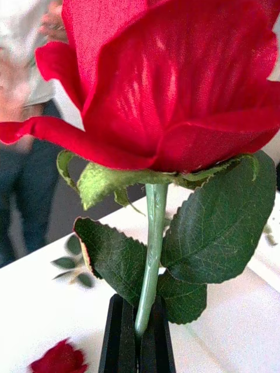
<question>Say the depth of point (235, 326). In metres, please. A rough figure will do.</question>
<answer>0.51 metres.</answer>
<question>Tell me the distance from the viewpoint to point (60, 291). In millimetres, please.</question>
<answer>491 millimetres.</answer>
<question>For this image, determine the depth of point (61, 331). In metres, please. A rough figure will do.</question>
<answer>0.43 metres.</answer>
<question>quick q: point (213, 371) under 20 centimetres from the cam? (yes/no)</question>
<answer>No.</answer>
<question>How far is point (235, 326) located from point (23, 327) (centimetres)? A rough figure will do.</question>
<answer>44 centimetres.</answer>
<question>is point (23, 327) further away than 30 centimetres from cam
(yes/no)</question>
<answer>Yes.</answer>
